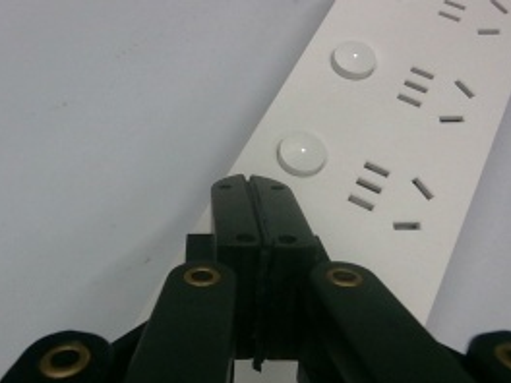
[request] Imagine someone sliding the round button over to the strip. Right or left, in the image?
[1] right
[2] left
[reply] [1]
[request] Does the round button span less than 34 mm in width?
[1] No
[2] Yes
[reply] [2]
